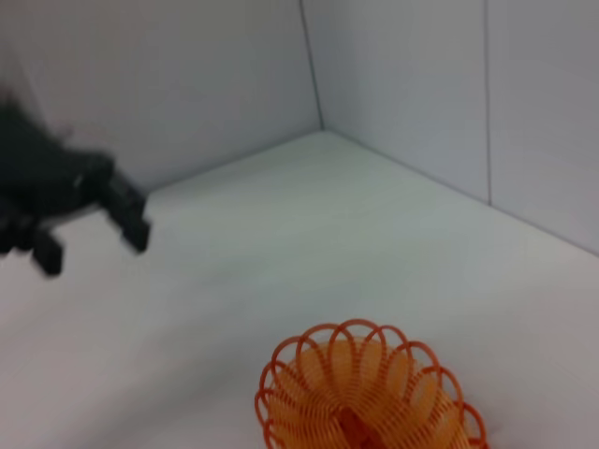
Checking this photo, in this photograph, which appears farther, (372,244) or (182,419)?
(372,244)

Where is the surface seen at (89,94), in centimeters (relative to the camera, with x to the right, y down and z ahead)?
(-29.9, -18.2, 78.9)

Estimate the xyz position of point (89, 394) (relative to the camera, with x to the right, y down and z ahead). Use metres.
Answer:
(-0.189, 0.148, 0.501)

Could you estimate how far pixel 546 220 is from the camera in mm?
558

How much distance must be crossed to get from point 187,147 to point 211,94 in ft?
0.288

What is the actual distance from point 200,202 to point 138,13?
26.9 centimetres

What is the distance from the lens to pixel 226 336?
52.7 centimetres

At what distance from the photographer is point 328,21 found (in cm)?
80.5

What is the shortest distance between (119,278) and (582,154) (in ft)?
1.642

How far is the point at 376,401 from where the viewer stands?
0.422m

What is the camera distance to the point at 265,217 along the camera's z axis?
2.350 feet

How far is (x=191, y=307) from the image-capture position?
58.0cm

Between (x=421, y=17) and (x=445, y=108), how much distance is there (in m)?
0.101

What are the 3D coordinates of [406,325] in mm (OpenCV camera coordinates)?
(86, 86, 487)

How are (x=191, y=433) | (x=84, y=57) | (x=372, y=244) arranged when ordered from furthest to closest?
(x=84, y=57) > (x=372, y=244) > (x=191, y=433)

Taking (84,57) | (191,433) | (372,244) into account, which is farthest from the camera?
(84,57)

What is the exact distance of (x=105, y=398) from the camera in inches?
19.35

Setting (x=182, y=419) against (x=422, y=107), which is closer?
(x=182, y=419)

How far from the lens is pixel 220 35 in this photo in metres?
0.836

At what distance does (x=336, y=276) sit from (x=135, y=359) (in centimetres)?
20.7

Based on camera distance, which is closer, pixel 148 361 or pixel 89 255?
pixel 148 361

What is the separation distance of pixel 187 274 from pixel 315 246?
0.147m

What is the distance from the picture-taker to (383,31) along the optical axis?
2.269ft
